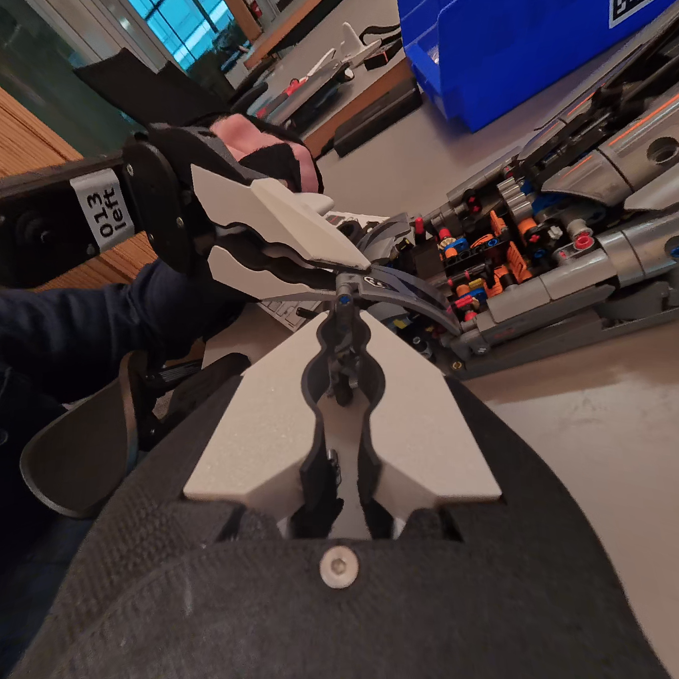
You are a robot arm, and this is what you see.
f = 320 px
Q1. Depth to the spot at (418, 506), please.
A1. 0.065 meters

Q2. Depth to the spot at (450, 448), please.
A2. 0.072 meters

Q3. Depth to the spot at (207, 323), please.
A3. 0.402 meters

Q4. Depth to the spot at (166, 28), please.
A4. 4.659 meters

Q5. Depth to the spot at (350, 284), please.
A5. 0.140 meters

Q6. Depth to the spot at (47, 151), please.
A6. 0.497 meters

